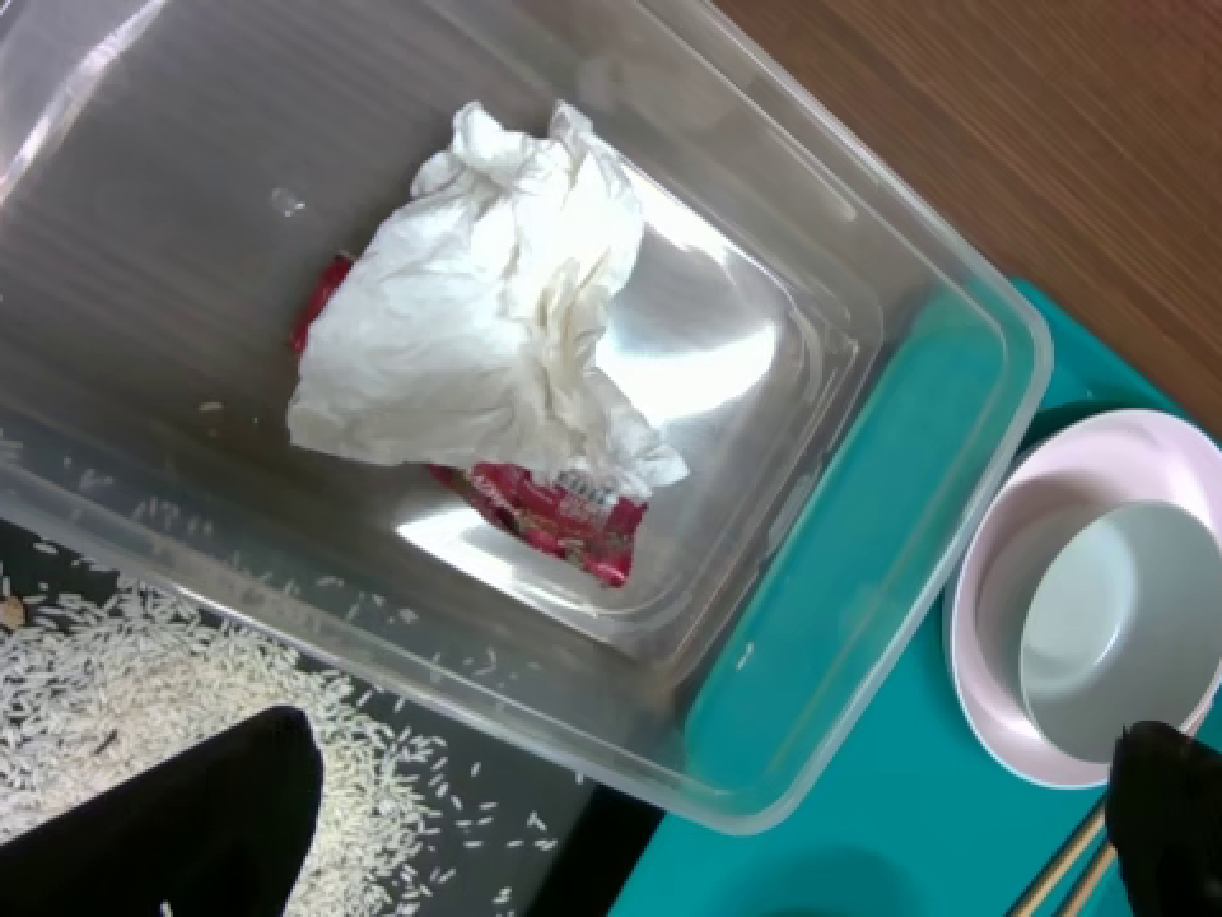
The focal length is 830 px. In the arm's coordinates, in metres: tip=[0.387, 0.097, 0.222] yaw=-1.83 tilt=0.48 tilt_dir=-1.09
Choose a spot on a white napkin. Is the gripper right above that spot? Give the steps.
White napkin: at (451, 378)
Going straight down, the gripper lands at: (508, 486)
Offset right in the image ≈ -0.017 m
Offset up in the image ≈ 0.035 m
Image right, in the arm's axes = (cos(yaw), sin(yaw)) = (cos(-1.83), sin(-1.83)) = (-0.256, -0.967)
Image up, in the arm's axes = (-sin(yaw), cos(yaw)) = (0.967, -0.256)
Move = offset right * image right + offset up * image up = -0.017 * (-0.256, -0.967) + 0.035 * (0.967, -0.256) = (0.038, 0.007) m
Goal = tip + move = (0.387, 0.097) + (0.038, 0.007) = (0.425, 0.104) m
Length of the move = sqrt(0.038^2 + 0.007^2) = 0.039 m
Lined up (within 0.02 m)? 0.039 >= 0.02, so no
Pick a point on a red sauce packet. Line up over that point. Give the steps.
Red sauce packet: at (571, 520)
Going straight down, the gripper lands at: (508, 486)
Offset right in the image ≈ 0.021 m
Offset up in the image ≈ -0.013 m
Image right, in the arm's axes = (cos(yaw), sin(yaw)) = (cos(-1.83), sin(-1.83)) = (-0.256, -0.967)
Image up, in the arm's axes = (-sin(yaw), cos(yaw)) = (0.967, -0.256)
Move = offset right * image right + offset up * image up = 0.021 * (-0.256, -0.967) + (-0.013) * (0.967, -0.256) = (-0.018, -0.017) m
Goal = tip + move = (0.387, 0.097) + (-0.018, -0.017) = (0.369, 0.080) m
Length of the move = sqrt((-0.018)^2 + (-0.017)^2) = 0.025 m
Lined up already (within 0.02 m)? 0.025 >= 0.02, so no
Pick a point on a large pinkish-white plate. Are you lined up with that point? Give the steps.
Large pinkish-white plate: at (1131, 457)
Going straight down, the gripper lands at: (508, 486)
Offset right in the image ≈ 0.296 m
Offset up in the image ≈ -0.006 m (measured parallel to the ground, though from here the point appears above the landing spot)
Image right, in the arm's axes = (cos(yaw), sin(yaw)) = (cos(-1.83), sin(-1.83)) = (-0.256, -0.967)
Image up, in the arm's axes = (-sin(yaw), cos(yaw)) = (0.967, -0.256)
Move = offset right * image right + offset up * image up = 0.296 * (-0.256, -0.967) + (-0.006) * (0.967, -0.256) = (-0.082, -0.285) m
Goal = tip + move = (0.387, 0.097) + (-0.082, -0.285) = (0.305, -0.188) m
Length of the move = sqrt((-0.082)^2 + (-0.285)^2) = 0.297 m
Lined up (within 0.02 m)? 0.297 >= 0.02, so no
